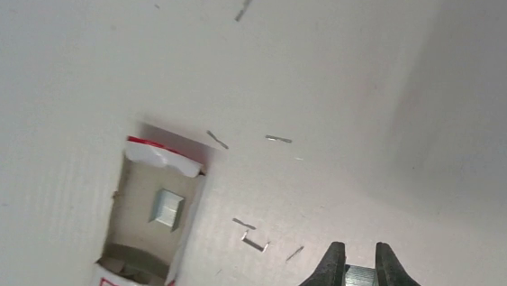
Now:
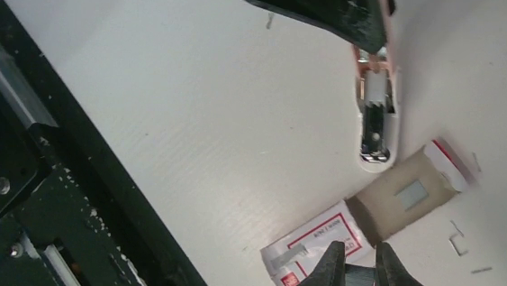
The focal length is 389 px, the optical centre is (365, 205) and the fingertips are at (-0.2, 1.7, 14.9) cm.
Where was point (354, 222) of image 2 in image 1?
[122, 278]
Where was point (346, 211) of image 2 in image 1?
[106, 273]
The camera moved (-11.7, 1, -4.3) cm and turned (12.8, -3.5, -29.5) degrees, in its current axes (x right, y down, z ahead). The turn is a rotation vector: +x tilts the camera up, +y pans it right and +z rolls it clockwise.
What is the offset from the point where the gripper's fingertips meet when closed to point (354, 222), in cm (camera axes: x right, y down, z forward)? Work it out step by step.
Match in image 1: (122, 278)
Lens distortion: small
Corrected for the turn = (122, 278) rotated by (-12.8, 3.5, 29.5) degrees = (120, 238)
Shift in x = 120 − 354 = -234 px
Pixels from centre = 120 − 365 = -245 px
Depth = (focal length × move right − pixels from centre × move ahead) / shift = (389 × (-11.7) − (-245) × (-4.3)) / (-234) = (-4551.3 − 1053.5) / (-234) = -5604.8 / (-234) = 24.0 cm
Right of the camera = (x − centre x) × depth / focal length = (354 − 365) × 24.0 / 389 = -0.7 cm
Down from the camera = (y − centre y) × depth / focal length = (222 − 205) × 24.0 / 389 = 1.0 cm
Offset = (right, down, depth) − fingertips = (-0.7, 1.0, 24.0) − (-0.2, 1.7, 14.9) = (-0.5, -0.7, 9.1) cm
Would closing now pinch that exact spot? no
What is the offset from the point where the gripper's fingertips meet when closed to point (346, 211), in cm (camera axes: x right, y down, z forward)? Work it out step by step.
Match in image 1: (106, 273)
Lens distortion: small
Corrected for the turn = (106, 273) rotated by (-12.8, 3.5, 29.5) degrees = (111, 226)
Shift in x = 111 − 346 = -235 px
Pixels from centre = 111 − 365 = -254 px
Depth = (focal length × move right − pixels from centre × move ahead) / shift = (389 × (-11.7) − (-254) × (-4.3)) / (-235) = (-4551.3 − 1092.2) / (-235) = -5643.5 / (-235) = 24.0 cm
Right of the camera = (x − centre x) × depth / focal length = (346 − 365) × 24.0 / 389 = -1.2 cm
Down from the camera = (y − centre y) × depth / focal length = (211 − 205) × 24.0 / 389 = 0.4 cm
Offset = (right, down, depth) − fingertips = (-1.2, 0.4, 24.0) − (-0.2, 1.7, 14.9) = (-1.0, -1.3, 9.1) cm
Would closing now pinch that exact spot? no
